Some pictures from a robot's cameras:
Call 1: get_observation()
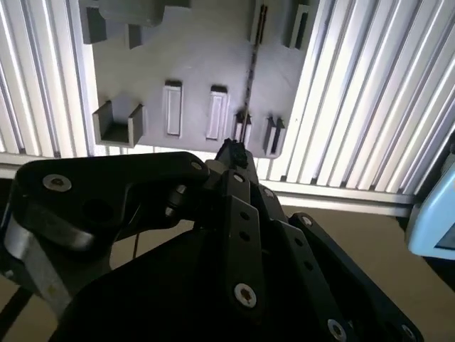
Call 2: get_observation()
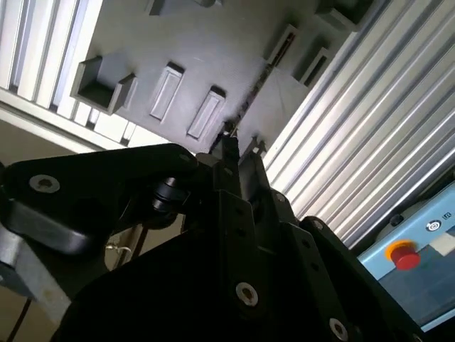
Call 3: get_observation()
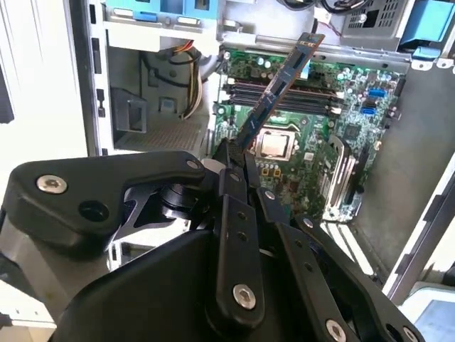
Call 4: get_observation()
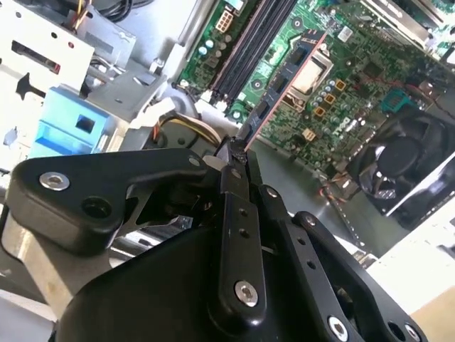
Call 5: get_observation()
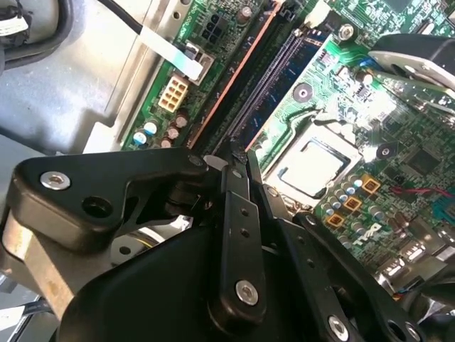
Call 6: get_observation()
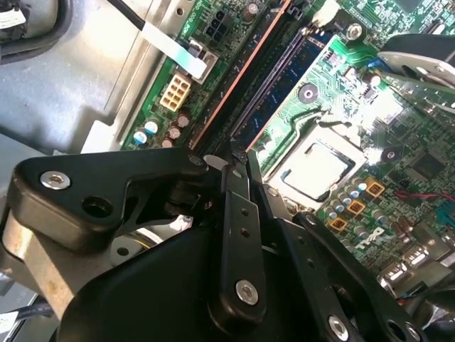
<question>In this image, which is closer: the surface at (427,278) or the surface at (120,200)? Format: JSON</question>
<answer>{"value": "surface at (120,200)"}</answer>
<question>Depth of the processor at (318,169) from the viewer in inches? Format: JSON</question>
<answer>{"value_in": 7.4}</answer>
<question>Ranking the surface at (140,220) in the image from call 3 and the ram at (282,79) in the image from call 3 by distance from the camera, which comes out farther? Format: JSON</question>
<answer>{"value": "ram at (282,79) in the image from call 3"}</answer>
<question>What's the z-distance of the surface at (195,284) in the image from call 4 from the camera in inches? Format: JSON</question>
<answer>{"value_in": 2.7}</answer>
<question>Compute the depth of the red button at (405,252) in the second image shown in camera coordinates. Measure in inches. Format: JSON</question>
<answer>{"value_in": 13.0}</answer>
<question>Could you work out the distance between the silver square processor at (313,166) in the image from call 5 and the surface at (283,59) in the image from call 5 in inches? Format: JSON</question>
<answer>{"value_in": 2.9}</answer>
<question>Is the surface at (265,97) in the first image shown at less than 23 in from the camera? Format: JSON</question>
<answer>{"value": true}</answer>
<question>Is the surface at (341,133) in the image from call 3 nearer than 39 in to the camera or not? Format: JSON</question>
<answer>{"value": true}</answer>
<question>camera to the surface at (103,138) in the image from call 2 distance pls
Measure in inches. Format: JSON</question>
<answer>{"value_in": 12.4}</answer>
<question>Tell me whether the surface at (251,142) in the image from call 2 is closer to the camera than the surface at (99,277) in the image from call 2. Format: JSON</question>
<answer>{"value": false}</answer>
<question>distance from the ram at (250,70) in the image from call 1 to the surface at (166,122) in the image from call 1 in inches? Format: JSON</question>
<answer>{"value_in": 4.0}</answer>
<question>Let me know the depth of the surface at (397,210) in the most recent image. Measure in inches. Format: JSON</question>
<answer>{"value_in": 8.4}</answer>
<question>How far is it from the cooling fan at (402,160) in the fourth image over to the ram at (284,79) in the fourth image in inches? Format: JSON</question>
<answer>{"value_in": 6.8}</answer>
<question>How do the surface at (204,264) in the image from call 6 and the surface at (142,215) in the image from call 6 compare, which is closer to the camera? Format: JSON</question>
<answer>{"value": "surface at (204,264) in the image from call 6"}</answer>
